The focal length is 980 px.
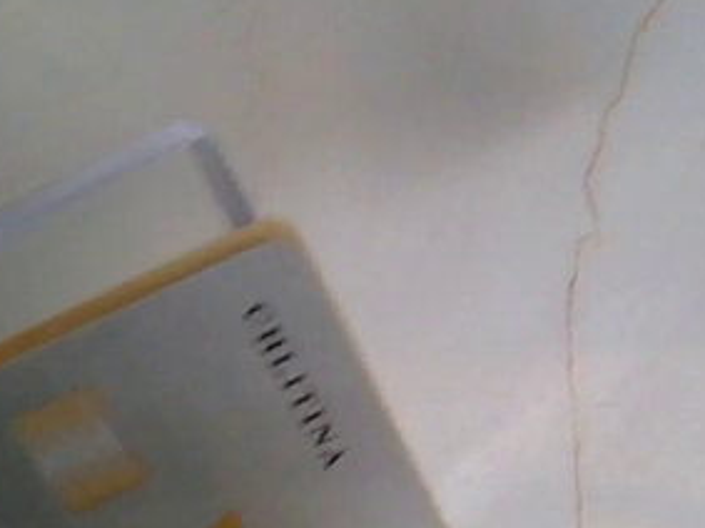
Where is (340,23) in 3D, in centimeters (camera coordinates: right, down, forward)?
(-0.2, -4.4, 18.6)

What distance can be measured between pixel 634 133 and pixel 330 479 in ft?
0.559

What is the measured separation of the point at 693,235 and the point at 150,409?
0.197 meters

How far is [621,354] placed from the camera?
0.756 ft

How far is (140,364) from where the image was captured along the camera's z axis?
0.299 ft

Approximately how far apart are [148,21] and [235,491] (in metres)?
0.092

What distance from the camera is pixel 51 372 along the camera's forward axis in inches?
3.55

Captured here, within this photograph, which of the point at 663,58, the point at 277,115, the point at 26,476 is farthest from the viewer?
the point at 663,58

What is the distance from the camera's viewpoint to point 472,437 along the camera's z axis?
19.6 cm

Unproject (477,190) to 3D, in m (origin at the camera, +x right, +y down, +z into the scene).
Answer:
(0.026, -0.015, 0.204)

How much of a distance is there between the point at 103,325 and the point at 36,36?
7.4 cm

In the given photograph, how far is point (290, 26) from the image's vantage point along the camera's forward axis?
0.179m

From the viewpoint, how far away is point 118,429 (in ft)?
0.300

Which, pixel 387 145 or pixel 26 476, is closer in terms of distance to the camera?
pixel 26 476

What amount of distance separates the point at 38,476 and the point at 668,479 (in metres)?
0.186

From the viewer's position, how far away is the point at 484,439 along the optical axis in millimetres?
198

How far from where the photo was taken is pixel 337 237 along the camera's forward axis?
0.590 ft

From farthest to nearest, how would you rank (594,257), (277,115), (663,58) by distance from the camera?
(663,58), (594,257), (277,115)

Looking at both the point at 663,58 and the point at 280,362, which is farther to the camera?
the point at 663,58

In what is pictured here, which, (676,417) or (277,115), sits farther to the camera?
(676,417)

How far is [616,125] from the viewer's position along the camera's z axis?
0.236 meters

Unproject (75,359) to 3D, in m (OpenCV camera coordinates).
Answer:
(-0.025, 0.009, 0.090)

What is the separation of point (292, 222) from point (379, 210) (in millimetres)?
20
